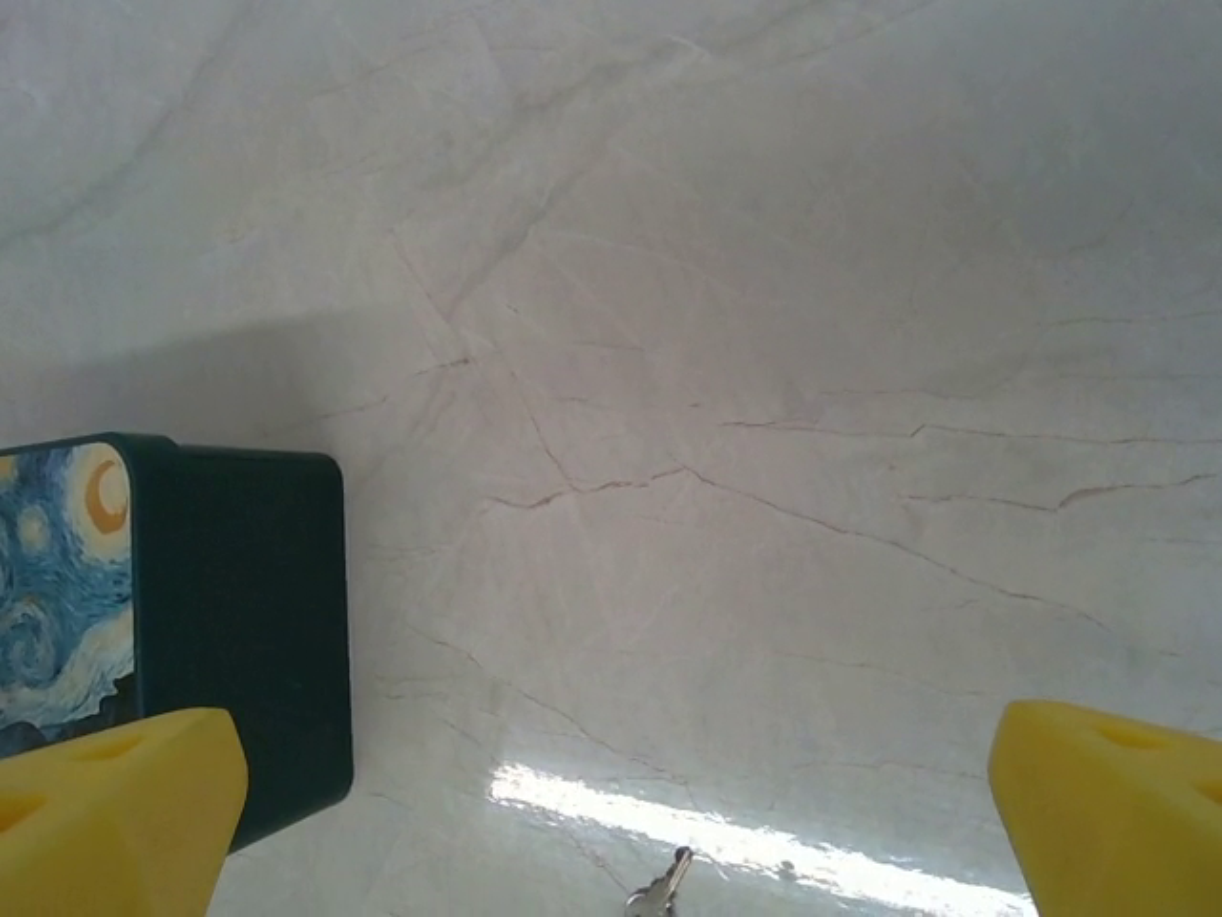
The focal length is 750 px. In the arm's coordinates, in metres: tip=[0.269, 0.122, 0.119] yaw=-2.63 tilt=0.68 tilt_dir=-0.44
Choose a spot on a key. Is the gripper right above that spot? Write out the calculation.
Key: at (663, 887)
Going straight down, the gripper lands at: (796, 624)
Offset right in the image ≈ -0.039 m
Offset up in the image ≈ -0.076 m
Image right, in the arm's axes = (cos(yaw), sin(yaw)) = (cos(-2.63), sin(-2.63)) = (-0.872, -0.490)
Image up, in the arm's axes = (-sin(yaw), cos(yaw)) = (0.490, -0.872)
Move = offset right * image right + offset up * image up = -0.039 * (-0.872, -0.490) + (-0.076) * (0.490, -0.872) = (-0.003, 0.085) m
Target = tip + move = (0.269, 0.122) + (-0.003, 0.085) = (0.266, 0.207) m
Length of the move = sqrt((-0.003)^2 + 0.085^2) = 0.085 m
Lined up (within 0.02 m)? 0.085 >= 0.02, so no
